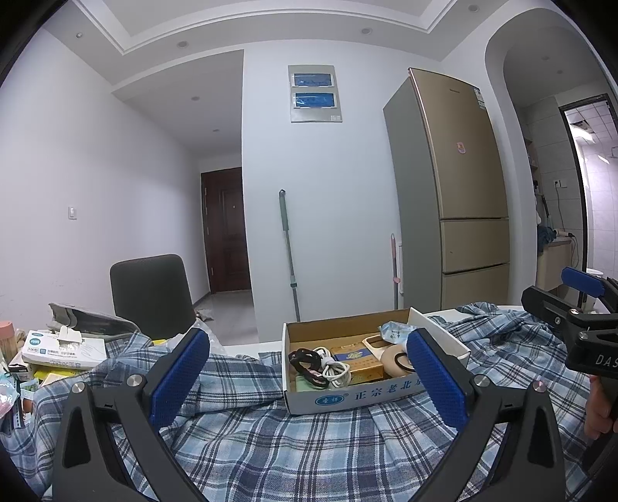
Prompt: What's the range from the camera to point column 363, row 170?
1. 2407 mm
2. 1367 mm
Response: 2.

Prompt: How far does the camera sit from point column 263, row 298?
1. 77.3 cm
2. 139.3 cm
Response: 2.

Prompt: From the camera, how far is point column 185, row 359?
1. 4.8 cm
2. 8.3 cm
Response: 2.

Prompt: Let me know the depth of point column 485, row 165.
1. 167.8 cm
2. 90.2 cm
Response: 2.

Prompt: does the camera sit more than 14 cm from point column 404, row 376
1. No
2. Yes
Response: 2.

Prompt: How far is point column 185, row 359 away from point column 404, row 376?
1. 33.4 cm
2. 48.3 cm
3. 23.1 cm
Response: 3.

